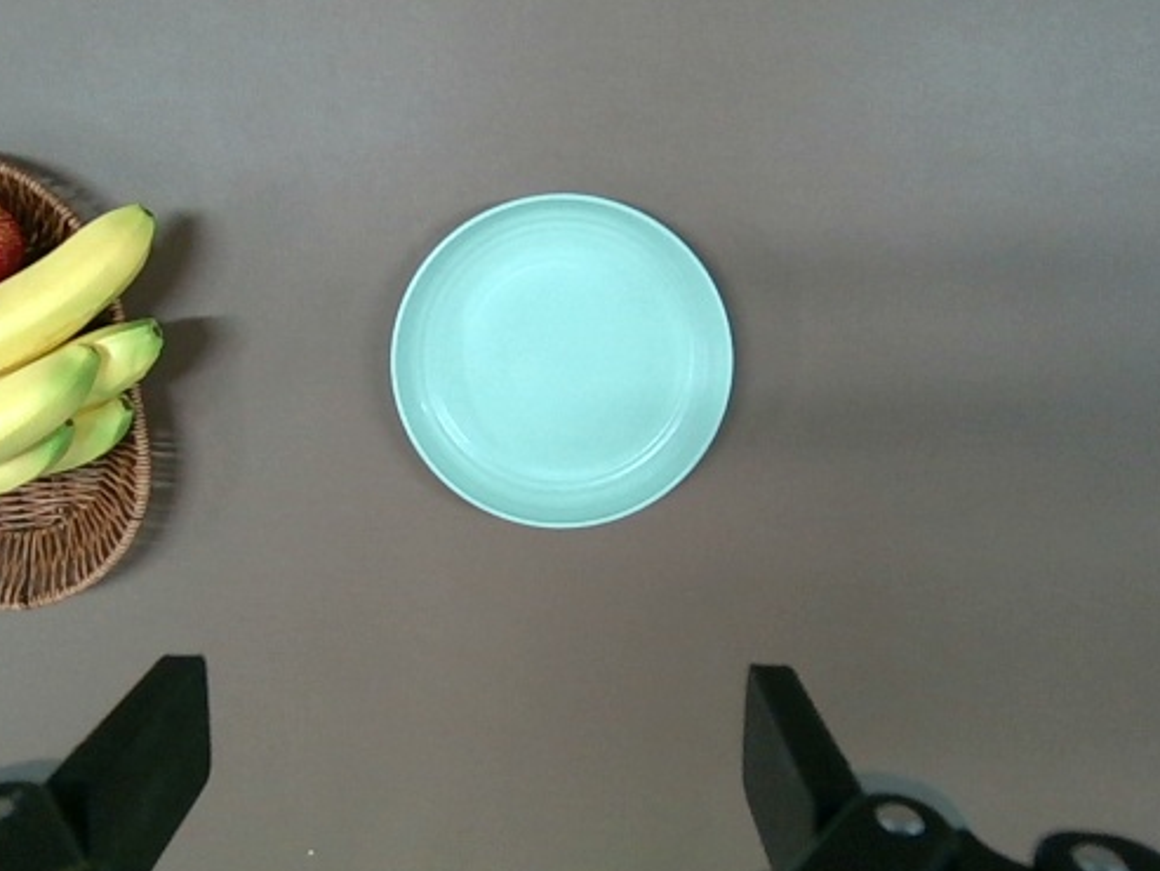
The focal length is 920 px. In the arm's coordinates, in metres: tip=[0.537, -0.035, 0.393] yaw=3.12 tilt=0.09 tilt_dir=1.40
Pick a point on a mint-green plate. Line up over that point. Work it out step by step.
Mint-green plate: pixel (563, 342)
Where the gripper would land: (528, 359)
Error right in the image: about 0.021 m
Error up in the image: about 0.010 m
Image right, in the arm's axes = (cos(yaw), sin(yaw)) = (cos(3.12), sin(3.12)) = (-1.000, 0.022)
Image up, in the arm's axes = (-sin(yaw), cos(yaw)) = (-0.022, -1.000)
Move = error right * image right + error up * image up = 0.021 * (-1.000, 0.022) + 0.010 * (-0.022, -1.000) = (-0.021, -0.010) m
Goal = tip + move = (0.537, -0.035) + (-0.021, -0.010) = (0.516, -0.045) m
Length of the move = sqrt((-0.021)^2 + (-0.010)^2) = 0.023 m
Already lined up (within 0.02 m)? 0.023 >= 0.02, so no
